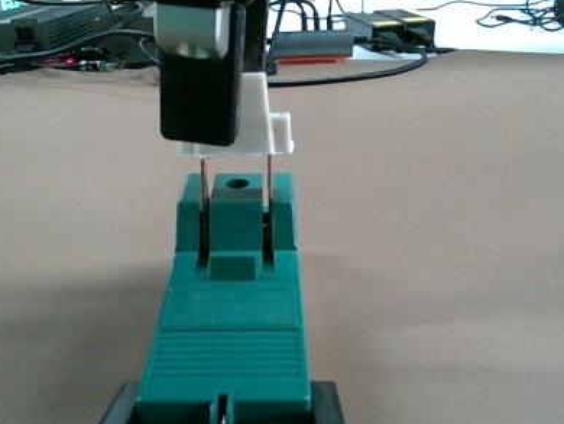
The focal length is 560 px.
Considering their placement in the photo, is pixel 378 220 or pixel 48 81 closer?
pixel 378 220

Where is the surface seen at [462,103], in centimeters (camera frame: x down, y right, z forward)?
(-8.9, 14.7, 46.2)

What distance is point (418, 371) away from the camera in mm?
185

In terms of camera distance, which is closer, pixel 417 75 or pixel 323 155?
pixel 323 155

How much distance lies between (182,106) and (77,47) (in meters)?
0.527

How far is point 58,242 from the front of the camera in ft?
0.907

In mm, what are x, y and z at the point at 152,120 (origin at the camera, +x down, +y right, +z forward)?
(-74, -105, 455)

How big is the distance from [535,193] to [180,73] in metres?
0.222

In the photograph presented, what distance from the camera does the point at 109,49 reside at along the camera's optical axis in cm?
63.7

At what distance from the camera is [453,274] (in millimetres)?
237

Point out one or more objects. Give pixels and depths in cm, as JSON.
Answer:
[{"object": "load switch", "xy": [227, 339], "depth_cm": 15.2}]

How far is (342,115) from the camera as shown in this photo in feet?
1.466

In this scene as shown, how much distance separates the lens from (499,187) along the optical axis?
0.312 meters

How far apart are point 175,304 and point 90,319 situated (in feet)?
0.226

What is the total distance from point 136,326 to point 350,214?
12.7 cm

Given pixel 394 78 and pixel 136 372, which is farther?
pixel 394 78

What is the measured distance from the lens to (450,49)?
651 millimetres

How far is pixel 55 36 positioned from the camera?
0.673m
